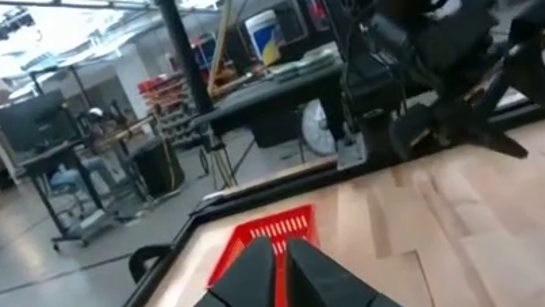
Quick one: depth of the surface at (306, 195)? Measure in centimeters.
68.9 cm

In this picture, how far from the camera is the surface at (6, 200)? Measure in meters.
4.387 m

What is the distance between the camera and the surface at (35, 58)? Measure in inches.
158.1 in

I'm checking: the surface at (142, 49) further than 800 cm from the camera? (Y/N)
N

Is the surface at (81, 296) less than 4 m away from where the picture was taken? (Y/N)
Y

